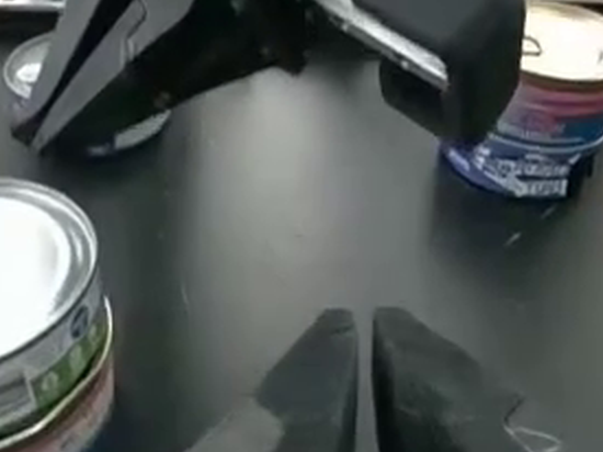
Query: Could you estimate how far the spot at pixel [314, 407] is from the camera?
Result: Approx. 7.2 cm.
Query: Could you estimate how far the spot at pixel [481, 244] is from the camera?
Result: Approx. 34.3 cm.
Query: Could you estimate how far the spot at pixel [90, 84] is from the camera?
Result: Approx. 19.2 cm.
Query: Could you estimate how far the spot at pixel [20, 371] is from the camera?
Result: Approx. 18.9 cm.
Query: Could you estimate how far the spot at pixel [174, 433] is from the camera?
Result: Approx. 25.5 cm.
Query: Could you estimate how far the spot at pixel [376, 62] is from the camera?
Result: Approx. 46.8 cm.
